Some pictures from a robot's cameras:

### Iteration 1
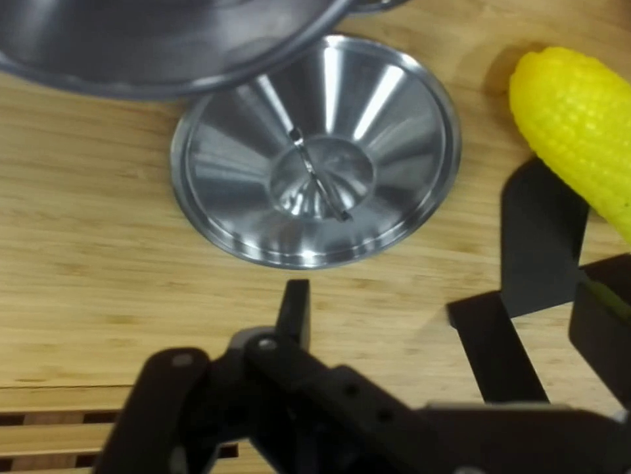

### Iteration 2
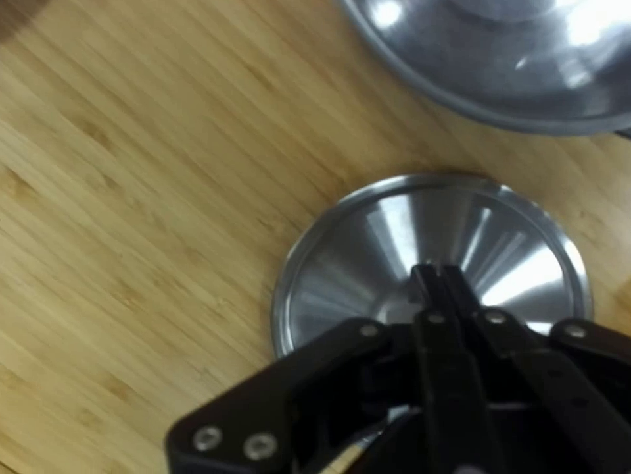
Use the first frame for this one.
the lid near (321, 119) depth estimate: 19 cm

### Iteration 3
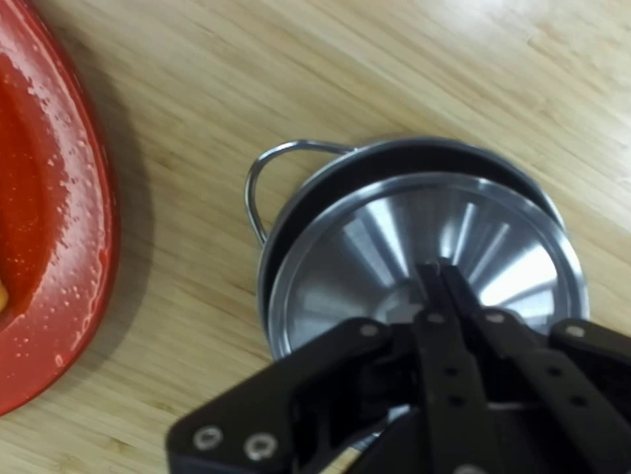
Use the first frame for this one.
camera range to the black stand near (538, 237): 27 cm
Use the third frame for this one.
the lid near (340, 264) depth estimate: 18 cm
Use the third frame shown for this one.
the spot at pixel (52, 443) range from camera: 29 cm
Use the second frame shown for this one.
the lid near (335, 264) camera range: 18 cm
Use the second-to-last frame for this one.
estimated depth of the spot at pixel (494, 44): 15 cm
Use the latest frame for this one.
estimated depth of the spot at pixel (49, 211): 23 cm
